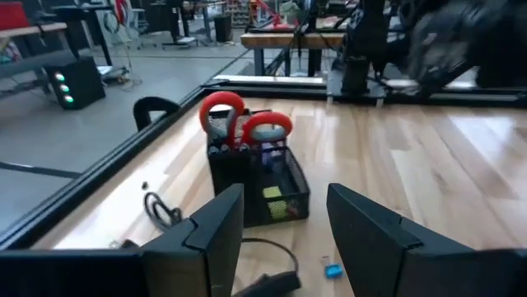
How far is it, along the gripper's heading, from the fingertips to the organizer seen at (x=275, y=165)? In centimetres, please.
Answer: 26.3 centimeters.
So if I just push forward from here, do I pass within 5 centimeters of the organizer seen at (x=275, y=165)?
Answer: Nope.
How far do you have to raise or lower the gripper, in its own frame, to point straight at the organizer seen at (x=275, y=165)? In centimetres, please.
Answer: 9.8 centimeters down.
